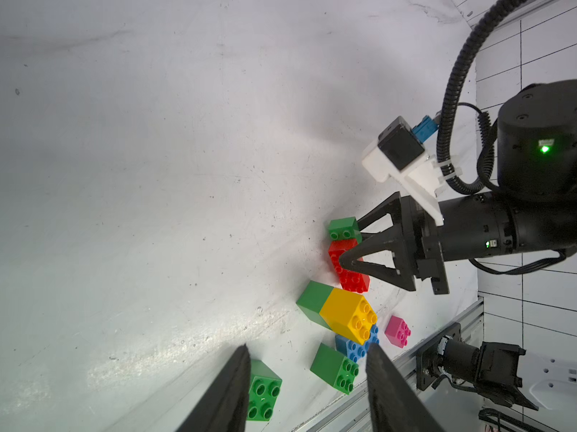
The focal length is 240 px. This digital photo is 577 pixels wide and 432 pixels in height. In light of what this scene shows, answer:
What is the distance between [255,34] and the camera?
0.247 meters

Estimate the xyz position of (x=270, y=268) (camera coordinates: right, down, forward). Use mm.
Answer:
(-18, 52, 256)

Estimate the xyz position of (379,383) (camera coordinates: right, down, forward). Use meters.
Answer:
(0.027, 0.047, 0.071)

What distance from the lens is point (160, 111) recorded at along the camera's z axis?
19.6 centimetres

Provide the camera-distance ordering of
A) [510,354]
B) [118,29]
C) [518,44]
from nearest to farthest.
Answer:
1. [118,29]
2. [510,354]
3. [518,44]

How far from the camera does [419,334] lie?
452 millimetres

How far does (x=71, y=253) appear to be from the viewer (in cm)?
16.5

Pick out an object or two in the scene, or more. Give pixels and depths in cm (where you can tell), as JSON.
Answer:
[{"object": "green cube", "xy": [343, 225], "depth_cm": 28.4}, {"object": "red brick", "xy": [351, 278]}]

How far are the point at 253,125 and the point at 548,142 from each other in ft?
0.746

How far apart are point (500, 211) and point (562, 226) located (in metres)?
0.039

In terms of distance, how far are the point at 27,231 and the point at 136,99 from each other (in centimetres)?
10.6

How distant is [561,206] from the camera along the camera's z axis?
0.178 meters

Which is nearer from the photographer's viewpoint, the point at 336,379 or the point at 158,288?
the point at 336,379

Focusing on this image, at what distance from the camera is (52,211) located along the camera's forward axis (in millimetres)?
160

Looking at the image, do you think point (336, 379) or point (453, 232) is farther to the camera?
point (453, 232)

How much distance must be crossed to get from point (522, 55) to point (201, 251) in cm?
87.2

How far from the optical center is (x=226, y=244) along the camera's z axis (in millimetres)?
227

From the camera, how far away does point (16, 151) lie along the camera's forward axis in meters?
0.151
